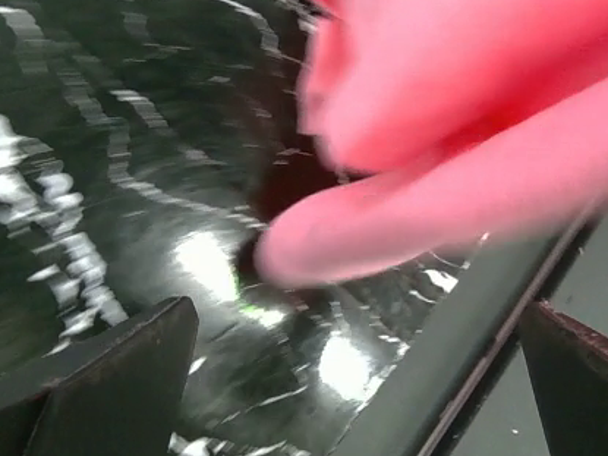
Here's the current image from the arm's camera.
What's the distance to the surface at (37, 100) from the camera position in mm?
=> 217 millimetres
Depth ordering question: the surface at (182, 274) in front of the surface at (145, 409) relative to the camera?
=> no
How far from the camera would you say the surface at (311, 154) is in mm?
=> 239 millimetres
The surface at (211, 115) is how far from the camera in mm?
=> 231 millimetres
